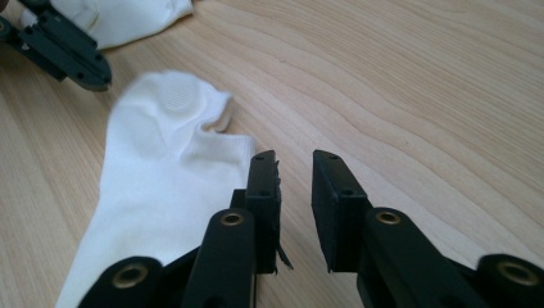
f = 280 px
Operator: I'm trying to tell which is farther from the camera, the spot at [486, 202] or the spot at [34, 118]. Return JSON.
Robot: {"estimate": "spot at [34, 118]"}
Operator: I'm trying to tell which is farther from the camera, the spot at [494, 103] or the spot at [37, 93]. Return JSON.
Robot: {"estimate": "spot at [37, 93]"}
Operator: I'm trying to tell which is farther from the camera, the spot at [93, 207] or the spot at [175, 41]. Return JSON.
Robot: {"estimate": "spot at [175, 41]"}
